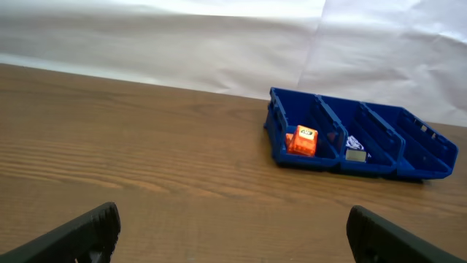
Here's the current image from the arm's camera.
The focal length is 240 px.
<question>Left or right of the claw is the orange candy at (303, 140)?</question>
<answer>Right.</answer>
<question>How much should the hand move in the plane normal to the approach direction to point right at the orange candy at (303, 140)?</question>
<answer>10.6 centimetres to the right, 11.4 centimetres down.</answer>
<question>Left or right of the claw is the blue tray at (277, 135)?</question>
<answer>Right.</answer>
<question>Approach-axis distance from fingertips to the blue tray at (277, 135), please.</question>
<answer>29.2 centimetres.</answer>
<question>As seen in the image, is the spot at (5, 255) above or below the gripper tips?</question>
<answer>Below.</answer>
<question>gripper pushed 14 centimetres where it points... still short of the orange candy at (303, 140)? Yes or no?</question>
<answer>Yes.</answer>
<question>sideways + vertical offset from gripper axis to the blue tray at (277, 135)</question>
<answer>6.5 centimetres to the right, 11.1 centimetres down.</answer>
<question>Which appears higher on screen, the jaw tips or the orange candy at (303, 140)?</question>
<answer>The orange candy at (303, 140).</answer>
